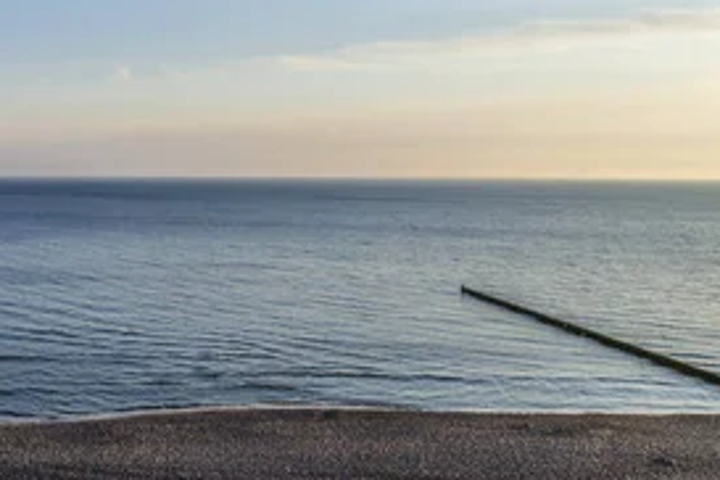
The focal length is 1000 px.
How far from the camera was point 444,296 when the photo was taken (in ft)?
154

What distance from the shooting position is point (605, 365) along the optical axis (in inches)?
1183

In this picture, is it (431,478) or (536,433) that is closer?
(431,478)

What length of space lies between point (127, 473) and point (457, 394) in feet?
38.8

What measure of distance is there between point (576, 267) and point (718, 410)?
1632 inches

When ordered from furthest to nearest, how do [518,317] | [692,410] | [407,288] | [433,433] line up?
[407,288] > [518,317] > [692,410] > [433,433]

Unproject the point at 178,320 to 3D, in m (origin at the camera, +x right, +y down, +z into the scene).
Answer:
(-6.69, 2.96, 36.44)

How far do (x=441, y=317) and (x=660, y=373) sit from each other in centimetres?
1177

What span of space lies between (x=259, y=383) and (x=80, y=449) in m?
9.46

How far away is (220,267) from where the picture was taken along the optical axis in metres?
58.1

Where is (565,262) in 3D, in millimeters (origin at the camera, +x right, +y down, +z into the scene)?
(13346, 1362, 69055)

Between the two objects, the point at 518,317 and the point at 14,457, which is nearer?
the point at 14,457

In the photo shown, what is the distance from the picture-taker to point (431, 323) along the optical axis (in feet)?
125

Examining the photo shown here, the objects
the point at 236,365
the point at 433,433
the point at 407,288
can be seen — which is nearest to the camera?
the point at 433,433

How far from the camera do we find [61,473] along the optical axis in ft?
50.0

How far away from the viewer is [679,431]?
19.6m

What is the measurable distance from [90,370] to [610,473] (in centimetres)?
1505

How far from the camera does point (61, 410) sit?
874 inches

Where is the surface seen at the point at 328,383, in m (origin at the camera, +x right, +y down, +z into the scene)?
(-0.87, 3.67, 26.21)

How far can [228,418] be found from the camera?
1984 centimetres

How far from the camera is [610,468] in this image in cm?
1679

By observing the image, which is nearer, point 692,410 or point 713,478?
point 713,478

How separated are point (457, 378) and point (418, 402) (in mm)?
3520
